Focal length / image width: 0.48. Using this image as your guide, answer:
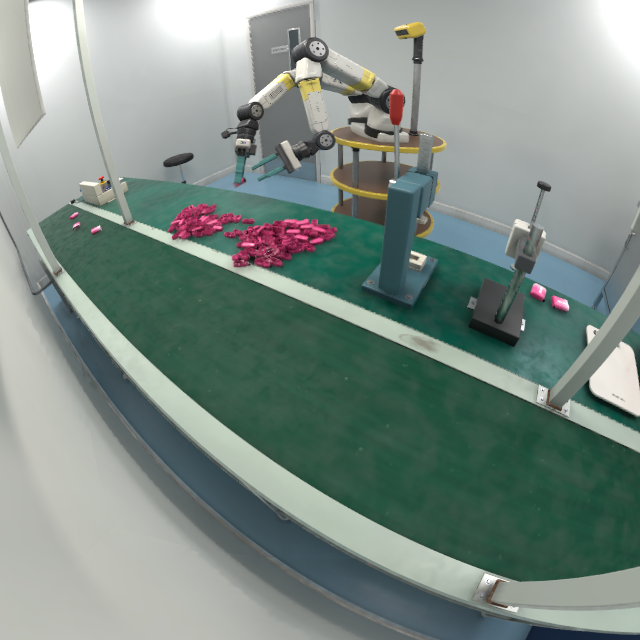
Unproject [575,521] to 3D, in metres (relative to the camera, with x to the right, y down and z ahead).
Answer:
(0.400, 0.315, 0.280)

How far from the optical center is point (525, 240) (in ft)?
1.516

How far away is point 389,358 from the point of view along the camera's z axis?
21.02 inches

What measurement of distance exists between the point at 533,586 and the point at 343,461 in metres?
0.311

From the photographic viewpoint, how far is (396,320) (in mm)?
601

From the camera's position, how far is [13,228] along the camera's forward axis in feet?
5.265

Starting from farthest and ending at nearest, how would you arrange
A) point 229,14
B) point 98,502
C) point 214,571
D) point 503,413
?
point 229,14, point 503,413, point 214,571, point 98,502

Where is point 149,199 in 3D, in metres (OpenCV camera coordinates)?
(-0.798, -0.564, 1.197)

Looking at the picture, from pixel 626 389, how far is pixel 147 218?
158.9cm

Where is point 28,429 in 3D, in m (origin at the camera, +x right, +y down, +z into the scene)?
(-0.322, 0.121, 0.211)

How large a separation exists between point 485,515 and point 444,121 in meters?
2.679

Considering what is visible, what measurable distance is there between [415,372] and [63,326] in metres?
2.384

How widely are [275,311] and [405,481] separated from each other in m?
0.411

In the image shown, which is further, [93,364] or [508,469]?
[93,364]

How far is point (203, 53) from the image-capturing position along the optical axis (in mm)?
2336

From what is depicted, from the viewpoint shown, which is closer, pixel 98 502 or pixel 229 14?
pixel 98 502

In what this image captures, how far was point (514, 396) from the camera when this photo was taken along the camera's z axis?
0.458 m

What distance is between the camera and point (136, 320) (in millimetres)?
626

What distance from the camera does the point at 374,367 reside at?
0.522 m

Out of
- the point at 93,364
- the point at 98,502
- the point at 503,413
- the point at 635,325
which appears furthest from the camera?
the point at 93,364

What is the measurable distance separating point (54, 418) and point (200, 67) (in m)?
3.785

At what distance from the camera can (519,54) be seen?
1.274 metres

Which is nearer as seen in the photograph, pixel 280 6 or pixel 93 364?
pixel 93 364
